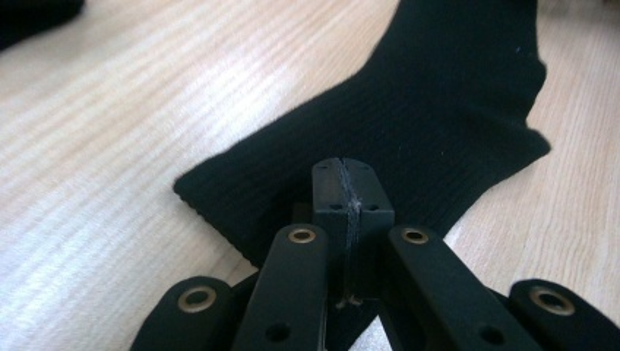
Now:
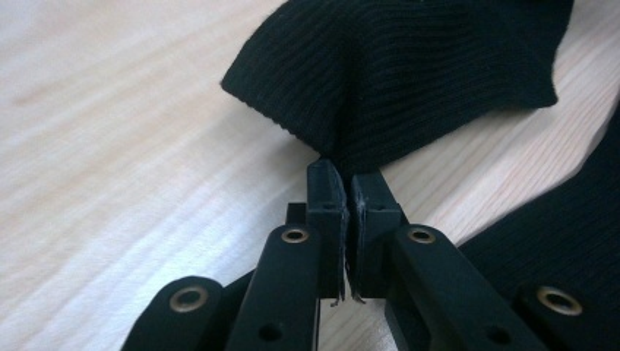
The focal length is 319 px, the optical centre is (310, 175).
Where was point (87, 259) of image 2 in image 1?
out of view
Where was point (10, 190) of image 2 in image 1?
out of view
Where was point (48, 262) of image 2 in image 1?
out of view
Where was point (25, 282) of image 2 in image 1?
out of view
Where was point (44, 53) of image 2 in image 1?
out of view
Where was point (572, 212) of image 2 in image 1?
[350, 103]
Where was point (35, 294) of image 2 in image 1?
out of view
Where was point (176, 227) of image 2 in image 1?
out of view
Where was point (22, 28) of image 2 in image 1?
out of view
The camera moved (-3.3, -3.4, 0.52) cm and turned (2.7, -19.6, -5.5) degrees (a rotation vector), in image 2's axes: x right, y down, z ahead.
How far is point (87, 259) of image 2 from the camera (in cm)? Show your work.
In image 1: out of view, so can't triangulate
Estimated depth ≈ 12.0 cm
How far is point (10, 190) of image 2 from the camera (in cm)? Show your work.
In image 1: out of view, so can't triangulate
Estimated depth ≈ 13.5 cm
